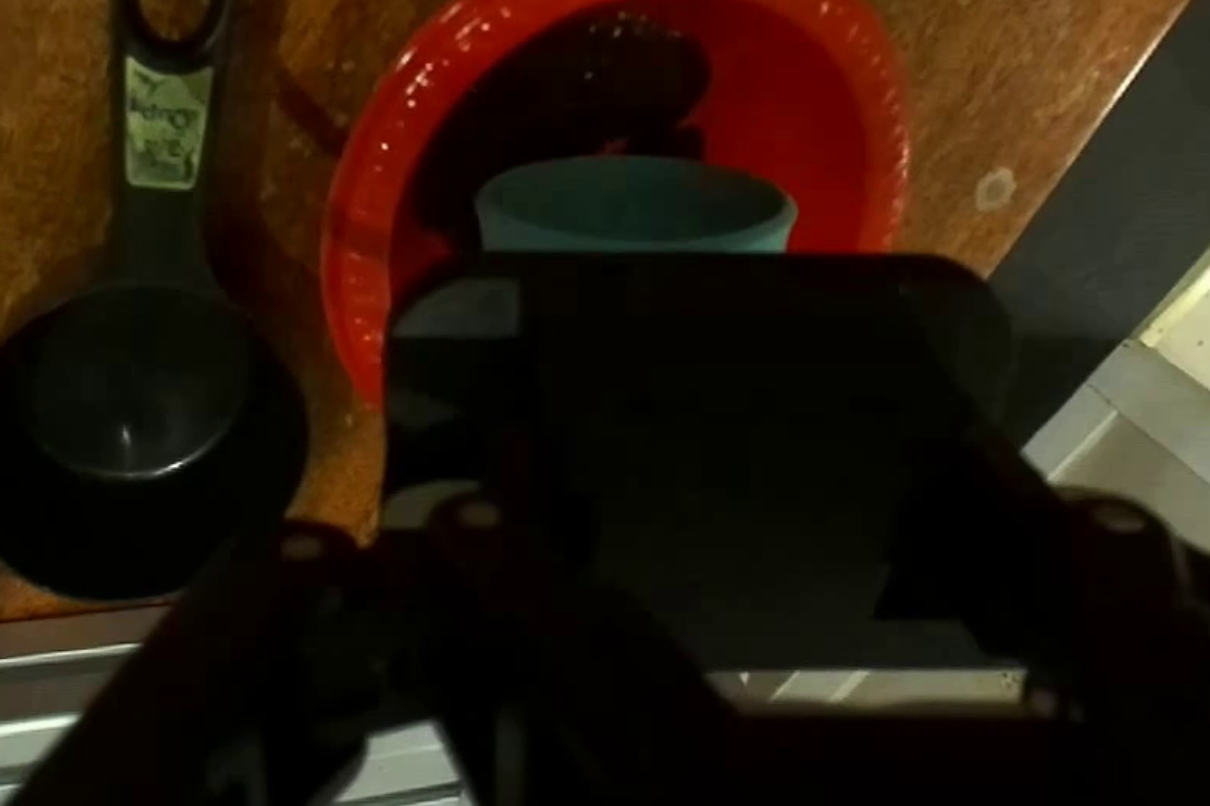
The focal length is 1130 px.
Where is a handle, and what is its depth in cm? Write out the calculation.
Pixel: (169, 73)
Edges: (112, 92), (220, 95)
Size in pixels = sqrt((220 - 112)^2 + (95 - 92)^2) = 108 px
Physical size: about 2.1 cm
Depth = focal length * physical size / size in pixels = 1130 * 2.1 / 108 = 22.0 cm
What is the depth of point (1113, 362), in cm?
169.8
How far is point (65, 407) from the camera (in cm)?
29.4
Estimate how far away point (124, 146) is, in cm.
22.9
